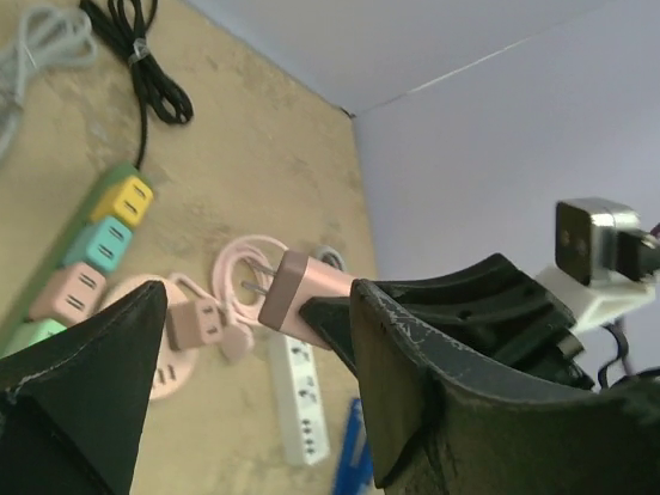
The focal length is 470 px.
The distance from the fingertips to the yellow plug near (x=127, y=201) is 25 centimeters.
Between the teal plug near (x=101, y=244) and the green power strip near (x=68, y=228), the closer to the fingers is the teal plug.
